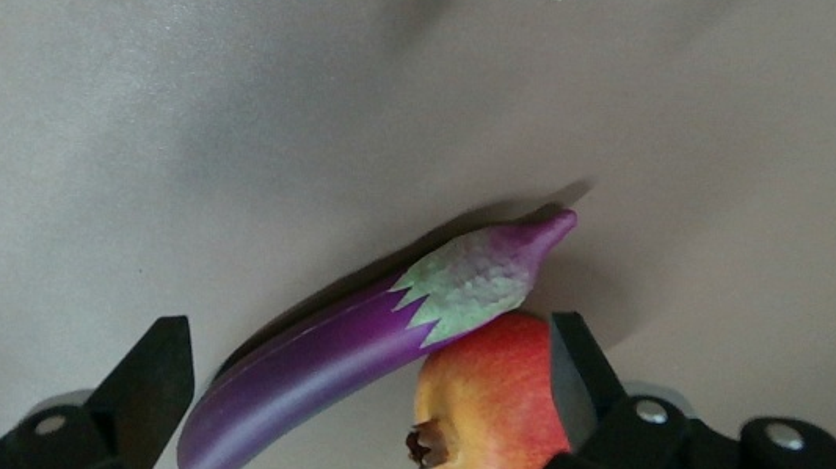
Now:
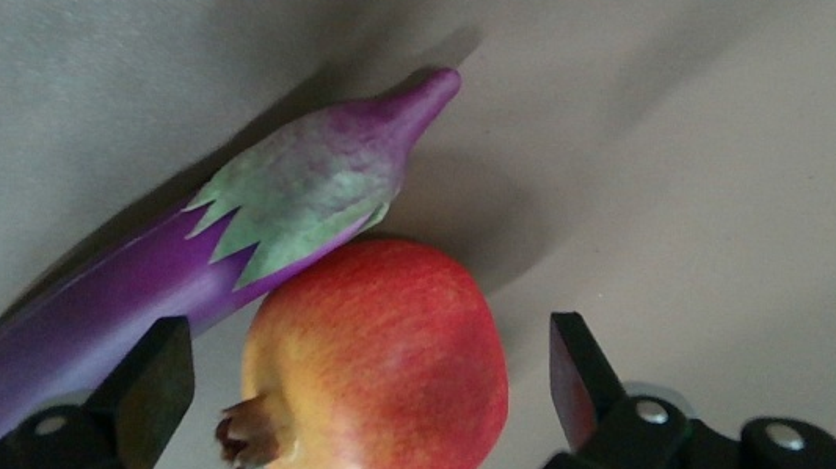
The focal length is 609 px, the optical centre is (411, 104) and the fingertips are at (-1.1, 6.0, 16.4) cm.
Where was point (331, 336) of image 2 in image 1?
[486, 384]
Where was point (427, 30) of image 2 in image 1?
[553, 182]
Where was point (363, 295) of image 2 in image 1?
[505, 358]
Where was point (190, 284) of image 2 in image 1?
[391, 340]
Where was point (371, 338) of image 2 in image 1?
[512, 388]
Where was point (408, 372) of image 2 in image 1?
[536, 413]
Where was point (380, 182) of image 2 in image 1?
[521, 285]
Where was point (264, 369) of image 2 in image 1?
[436, 401]
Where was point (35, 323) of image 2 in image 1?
[282, 355]
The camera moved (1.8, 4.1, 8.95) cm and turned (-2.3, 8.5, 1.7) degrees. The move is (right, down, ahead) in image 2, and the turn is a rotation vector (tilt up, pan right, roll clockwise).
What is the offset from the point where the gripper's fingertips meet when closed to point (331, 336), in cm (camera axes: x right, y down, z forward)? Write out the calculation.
Match in image 1: (486, 384)
Lens distortion: small
With the camera's turn undone = (486, 384) rotated by (2.3, -8.5, -1.7) degrees = (402, 352)
Parallax in x = 402 - 331 = 71 px
Pixels from centre = 402 - 411 = -9 px
Depth = (focal length · move right - pixels from centre · move ahead) / parallax = (609 · 1.8 - (-9) · 8.95) / 71 = (1096.2 - (-80.55)) / 71 = 1176.75 / 71 = 16.6 cm
Right of the camera = (x - centre x) · depth / focal length = (331 - 411) · 16.6 / 609 = -2.2 cm
Down from the camera = (y - centre y) · depth / focal length = (336 - 104) · 16.6 / 609 = 6.3 cm
From the fingertips = (right, down, depth) - fingertips = (-2.2, 6.3, 16.6) - (-1.1, 6.0, 16.4) = (-1.1, 0.3, 0.2) cm
Would closing now pinch that exact spot? yes
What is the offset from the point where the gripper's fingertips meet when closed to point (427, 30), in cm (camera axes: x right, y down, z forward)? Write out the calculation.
Match in image 1: (553, 182)
Lens distortion: small
With the camera's turn undone = (553, 182) rotated by (2.3, -8.5, -1.7) degrees = (462, 153)
Parallax in y = 153 - 30 = 123 px
Pixels from centre = 153 - 104 = 49 px
Depth = (focal length · move down - pixels from centre · move ahead) / parallax = (609 · 4.1 - 49 · 8.95) / 123 = (2496.9 - 438.55) / 123 = 2058.35 / 123 = 16.7 cm
Right of the camera = (x - centre x) · depth / focal length = (427 - 411) · 16.7 / 609 = 0.4 cm
Down from the camera = (y - centre y) · depth / focal length = (30 - 104) · 16.7 / 609 = -2.0 cm
From the fingertips = (right, down, depth) - fingertips = (0.4, -2.0, 16.7) - (-1.1, 6.0, 16.4) = (1.5, -8.0, 0.3) cm
Would closing now pinch that exact spot? no
